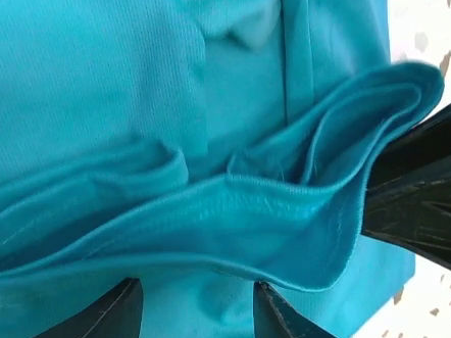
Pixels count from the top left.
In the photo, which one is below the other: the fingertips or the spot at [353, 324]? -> the spot at [353, 324]
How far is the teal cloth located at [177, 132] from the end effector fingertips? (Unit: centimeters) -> 5.8 centimeters
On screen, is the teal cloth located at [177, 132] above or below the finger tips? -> above
